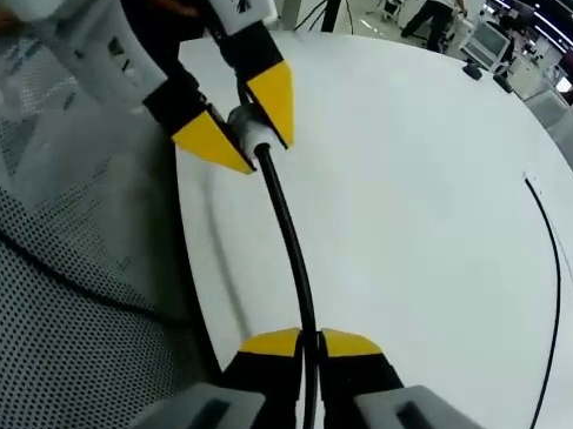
> Where along the depth axis is point (198, 376), counting from the camera?
Around 14.6 cm.
> How far is the gland @ (247, 127) from me, looking through this camera?
Around 11.5 cm.
> What depth does the camera see point (260, 149) at?
Around 11.4 cm.
> Range to point (373, 339)?
Around 16.8 cm.
> Estimate how far from the lens point (278, 265) is.
Around 19.0 cm.
> Depth estimate for point (219, 322), please.
Around 16.4 cm.
> Of point (311, 266) and point (488, 129), which has the smaller depth?
Point (311, 266).
